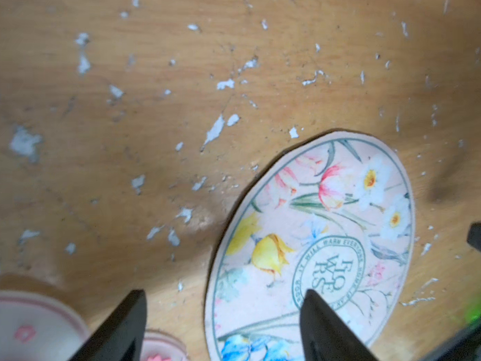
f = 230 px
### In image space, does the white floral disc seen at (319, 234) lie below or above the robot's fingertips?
Above.

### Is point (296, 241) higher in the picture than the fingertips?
Yep.

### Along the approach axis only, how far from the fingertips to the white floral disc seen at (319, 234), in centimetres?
5.0

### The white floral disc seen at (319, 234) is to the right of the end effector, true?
Yep.

